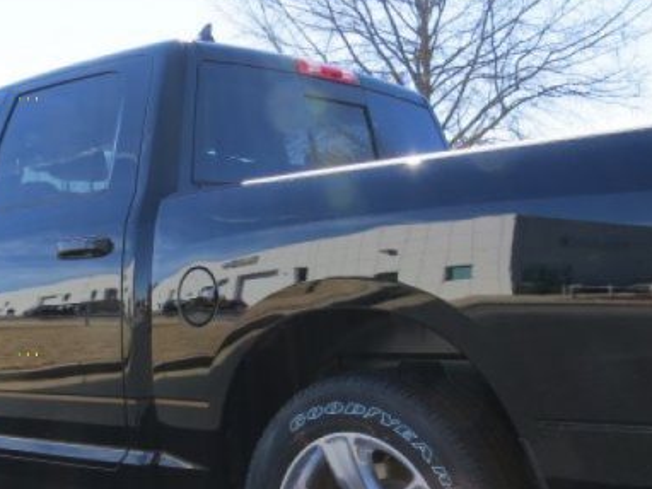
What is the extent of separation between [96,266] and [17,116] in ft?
3.36

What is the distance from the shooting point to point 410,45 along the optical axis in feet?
64.9

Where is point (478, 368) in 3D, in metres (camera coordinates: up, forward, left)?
(-0.31, 2.41, -0.37)

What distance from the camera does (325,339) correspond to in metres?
2.88

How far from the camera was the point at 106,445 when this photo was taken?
10.7ft

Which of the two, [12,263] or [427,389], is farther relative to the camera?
[12,263]

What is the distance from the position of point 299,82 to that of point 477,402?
178 centimetres

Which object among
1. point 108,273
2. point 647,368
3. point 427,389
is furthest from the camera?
point 108,273

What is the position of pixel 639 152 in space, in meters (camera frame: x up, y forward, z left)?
(0.21, 2.21, -0.71)

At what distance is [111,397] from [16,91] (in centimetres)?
146

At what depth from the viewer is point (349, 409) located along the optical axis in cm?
262

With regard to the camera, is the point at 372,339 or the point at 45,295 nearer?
the point at 372,339

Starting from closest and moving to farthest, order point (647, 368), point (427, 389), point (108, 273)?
point (647, 368) < point (427, 389) < point (108, 273)

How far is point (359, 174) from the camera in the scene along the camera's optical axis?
2.73m

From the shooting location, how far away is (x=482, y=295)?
7.79ft

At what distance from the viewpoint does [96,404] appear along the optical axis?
3.27 metres

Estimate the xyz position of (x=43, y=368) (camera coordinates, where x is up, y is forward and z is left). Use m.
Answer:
(-0.43, 3.42, 0.96)

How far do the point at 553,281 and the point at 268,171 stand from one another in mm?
1552

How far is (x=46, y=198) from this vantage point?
3.64 meters

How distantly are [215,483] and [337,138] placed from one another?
1553mm

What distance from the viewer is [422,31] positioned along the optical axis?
1952cm

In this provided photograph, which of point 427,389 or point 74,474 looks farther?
point 74,474

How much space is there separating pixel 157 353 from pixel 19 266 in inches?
30.7
